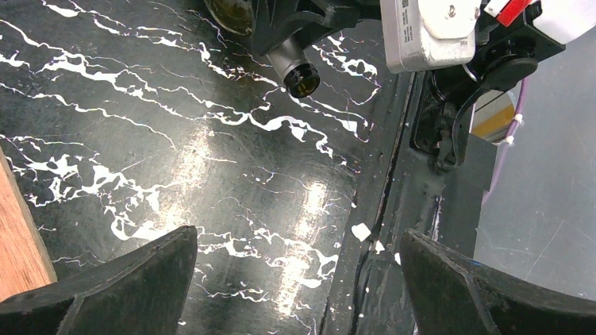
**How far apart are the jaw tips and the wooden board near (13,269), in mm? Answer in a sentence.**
That's about 265 millimetres.

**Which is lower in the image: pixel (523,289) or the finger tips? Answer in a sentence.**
In the image, pixel (523,289) appears lower than the finger tips.

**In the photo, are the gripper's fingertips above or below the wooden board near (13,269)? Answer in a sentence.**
In the photo, the gripper's fingertips are above the wooden board near (13,269).

